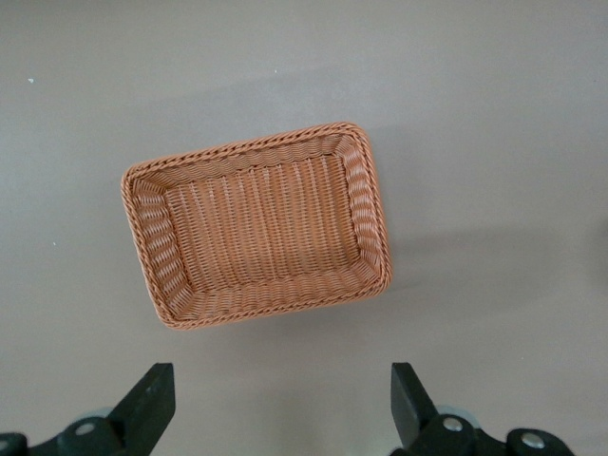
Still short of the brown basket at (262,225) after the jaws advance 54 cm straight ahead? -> no
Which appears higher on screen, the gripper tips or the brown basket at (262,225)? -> the brown basket at (262,225)
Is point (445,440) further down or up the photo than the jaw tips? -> down
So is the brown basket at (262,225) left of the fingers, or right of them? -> left
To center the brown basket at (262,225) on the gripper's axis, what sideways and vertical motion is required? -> 5.7 cm to the left / 3.7 cm up
